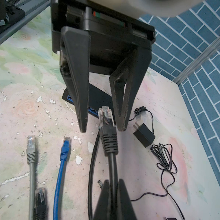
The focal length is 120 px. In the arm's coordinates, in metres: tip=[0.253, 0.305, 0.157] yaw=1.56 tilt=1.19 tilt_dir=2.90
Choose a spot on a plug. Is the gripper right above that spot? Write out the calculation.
Plug: pixel (106, 115)
Going straight down, the gripper lands at: (64, 203)
Offset right in the image ≈ -0.013 m (as if seen from straight overhead; perspective puts the point's pixel right of the landing spot)
Offset up in the image ≈ 0.050 m
Image right, in the arm's axes = (cos(yaw), sin(yaw)) = (cos(1.56), sin(1.56)) = (0.011, 1.000)
Image up, in the arm's axes = (-sin(yaw), cos(yaw)) = (-1.000, 0.011)
Move = offset right * image right + offset up * image up = -0.013 * (0.011, 1.000) + 0.050 * (-1.000, 0.011) = (-0.050, -0.012) m
Target = tip + move = (0.253, 0.305) + (-0.050, -0.012) = (0.203, 0.293) m
Distance to move = sqrt((-0.050)^2 + (-0.012)^2) = 0.051 m
Lined up (within 0.02 m)? 0.051 >= 0.02, so no
